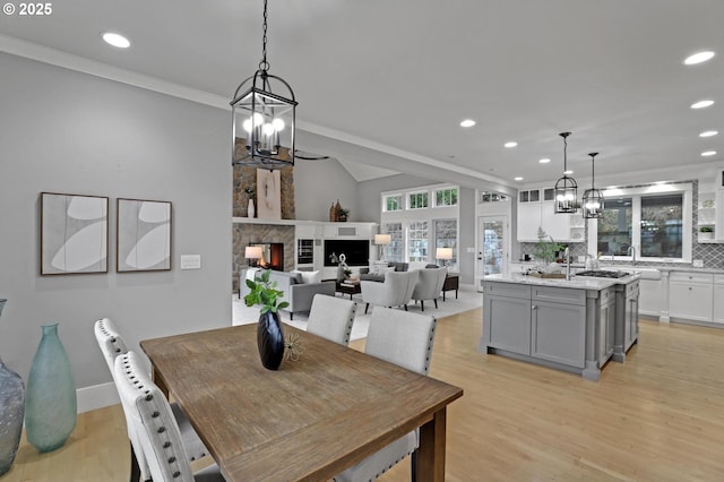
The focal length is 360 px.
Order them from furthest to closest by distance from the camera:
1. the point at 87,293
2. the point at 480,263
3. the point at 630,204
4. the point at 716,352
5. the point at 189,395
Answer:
the point at 480,263
the point at 630,204
the point at 716,352
the point at 87,293
the point at 189,395

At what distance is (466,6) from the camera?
2.02m

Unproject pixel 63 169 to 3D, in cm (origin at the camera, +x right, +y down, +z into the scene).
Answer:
(-214, -52, 261)

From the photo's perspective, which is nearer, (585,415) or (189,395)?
(189,395)

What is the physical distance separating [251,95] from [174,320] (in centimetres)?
234

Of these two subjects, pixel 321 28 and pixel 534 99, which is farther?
pixel 534 99

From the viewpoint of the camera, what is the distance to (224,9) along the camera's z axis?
207 centimetres

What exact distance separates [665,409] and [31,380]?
4.50 meters

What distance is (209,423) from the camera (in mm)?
1168

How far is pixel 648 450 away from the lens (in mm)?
2301

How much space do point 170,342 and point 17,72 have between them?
7.01 ft

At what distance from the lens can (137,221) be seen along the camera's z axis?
2893 mm

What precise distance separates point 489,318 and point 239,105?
3.61 metres

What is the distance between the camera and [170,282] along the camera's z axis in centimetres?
307

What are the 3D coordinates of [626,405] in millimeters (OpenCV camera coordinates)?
(2136, 1331, 2943)

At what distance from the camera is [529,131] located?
170 inches

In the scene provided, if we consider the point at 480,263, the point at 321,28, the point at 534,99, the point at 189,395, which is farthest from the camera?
the point at 480,263

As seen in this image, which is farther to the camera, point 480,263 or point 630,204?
point 480,263

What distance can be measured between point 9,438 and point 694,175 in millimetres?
8623

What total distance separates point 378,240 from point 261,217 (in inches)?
129

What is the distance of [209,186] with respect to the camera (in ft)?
10.7

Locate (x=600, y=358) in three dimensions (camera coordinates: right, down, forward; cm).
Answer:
(235, 115, 359)

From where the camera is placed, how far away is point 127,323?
2.87m
